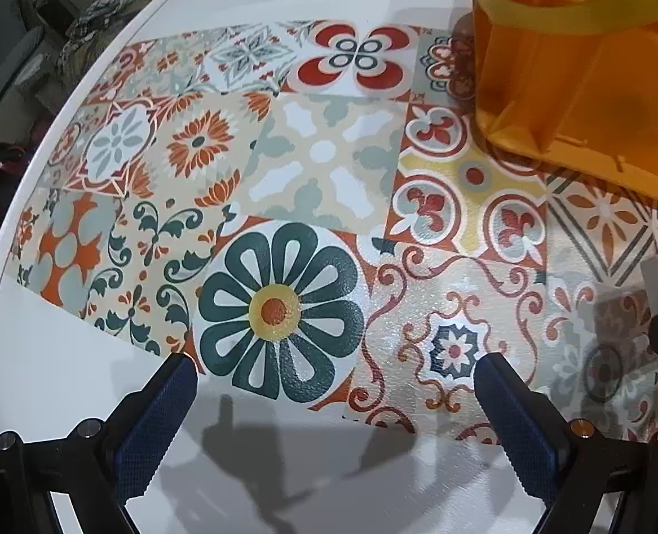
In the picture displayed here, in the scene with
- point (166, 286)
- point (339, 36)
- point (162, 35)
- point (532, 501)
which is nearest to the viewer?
point (532, 501)

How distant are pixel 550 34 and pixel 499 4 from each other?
2.9 centimetres

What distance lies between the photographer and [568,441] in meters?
0.060

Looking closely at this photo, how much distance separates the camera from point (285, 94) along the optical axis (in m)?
0.225

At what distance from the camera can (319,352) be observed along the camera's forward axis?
0.168 meters

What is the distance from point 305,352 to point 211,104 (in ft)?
0.637

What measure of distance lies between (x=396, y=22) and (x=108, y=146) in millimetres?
269

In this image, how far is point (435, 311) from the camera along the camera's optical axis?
16.5cm

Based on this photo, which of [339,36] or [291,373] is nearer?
[291,373]

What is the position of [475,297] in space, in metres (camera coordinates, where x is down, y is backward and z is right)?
(0.016, -0.164, 0.074)

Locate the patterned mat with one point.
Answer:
(277, 191)

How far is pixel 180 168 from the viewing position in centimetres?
21.7

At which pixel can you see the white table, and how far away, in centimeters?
[57, 355], 18.9 centimeters

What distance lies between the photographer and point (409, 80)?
214 millimetres

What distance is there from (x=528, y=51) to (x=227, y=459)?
0.853 ft

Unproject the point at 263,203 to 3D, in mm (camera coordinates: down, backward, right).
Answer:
(-37, -198, -39)

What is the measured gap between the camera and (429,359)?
159 mm

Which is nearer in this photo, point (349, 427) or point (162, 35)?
point (349, 427)

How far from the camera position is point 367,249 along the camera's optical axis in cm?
18.0
